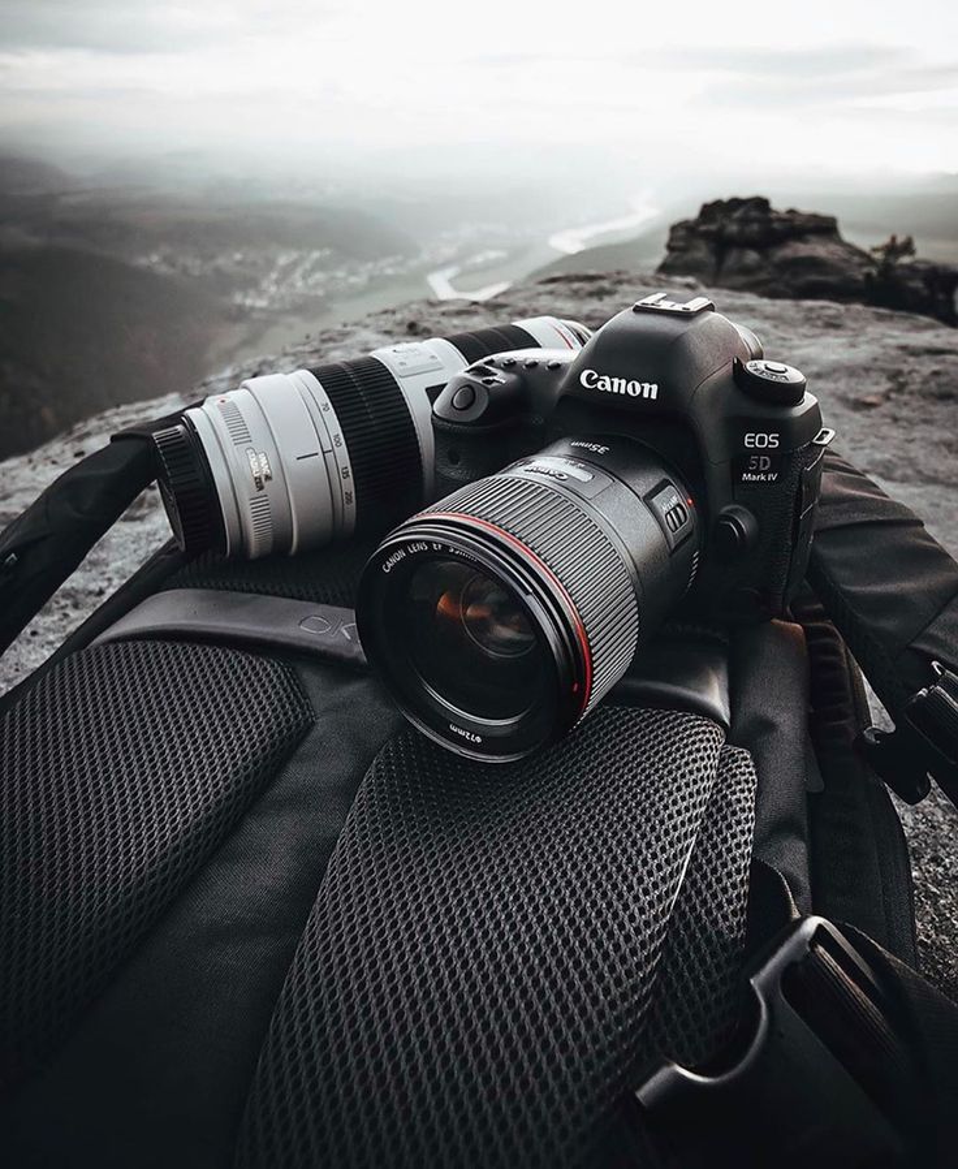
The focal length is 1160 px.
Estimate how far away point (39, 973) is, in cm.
31.1
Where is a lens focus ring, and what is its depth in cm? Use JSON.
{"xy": [565, 561], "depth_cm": 33.3}
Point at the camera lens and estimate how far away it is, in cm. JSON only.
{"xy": [322, 447], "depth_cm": 44.8}
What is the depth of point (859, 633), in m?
0.396
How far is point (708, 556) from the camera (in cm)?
40.3
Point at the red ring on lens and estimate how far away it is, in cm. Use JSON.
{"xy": [548, 574], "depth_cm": 32.6}
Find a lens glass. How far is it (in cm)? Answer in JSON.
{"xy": [471, 641], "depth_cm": 37.8}
